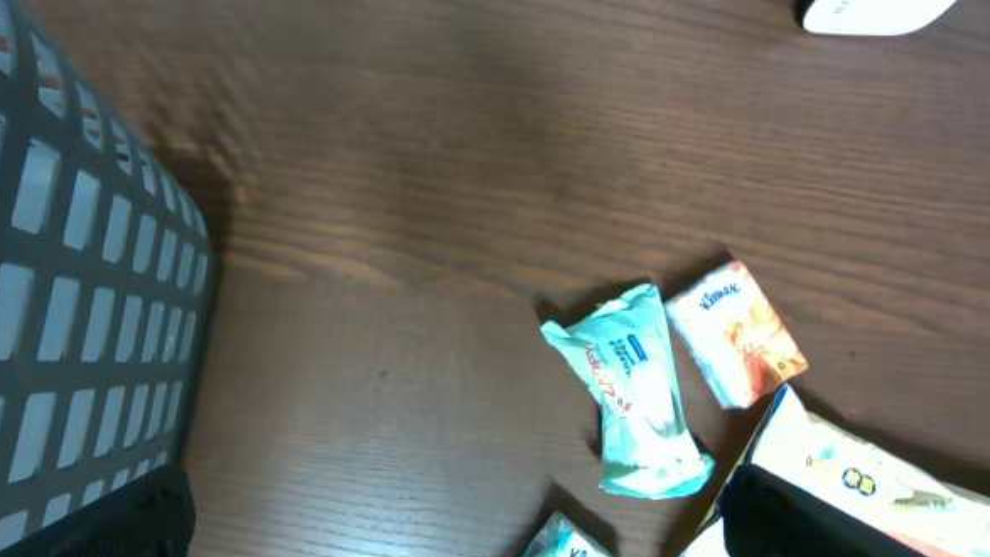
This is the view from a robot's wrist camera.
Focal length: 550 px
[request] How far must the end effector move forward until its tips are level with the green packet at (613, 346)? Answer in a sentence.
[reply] In the gripper's forward direction, the gap from the tips to the green packet at (613, 346) measures 195 millimeters.
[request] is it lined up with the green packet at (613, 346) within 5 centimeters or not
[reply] no
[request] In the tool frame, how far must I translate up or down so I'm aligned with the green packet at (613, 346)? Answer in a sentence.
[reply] In the end effector's frame, the vertical correction needed to align with the green packet at (613, 346) is 84 millimeters down.
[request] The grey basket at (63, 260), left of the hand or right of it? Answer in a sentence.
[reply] The grey basket at (63, 260) is positioned to the gripper's left.
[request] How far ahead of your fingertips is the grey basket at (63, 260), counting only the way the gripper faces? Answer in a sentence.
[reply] The axial distance from the jaws to the grey basket at (63, 260) is 85 millimeters.
